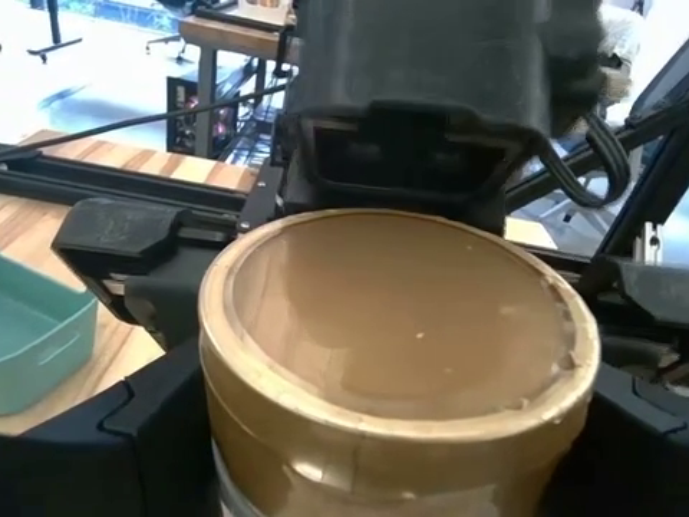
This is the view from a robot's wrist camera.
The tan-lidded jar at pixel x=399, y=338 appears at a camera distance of 2.9 inches.
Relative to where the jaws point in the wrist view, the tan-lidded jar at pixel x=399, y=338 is 0.7 inches up.
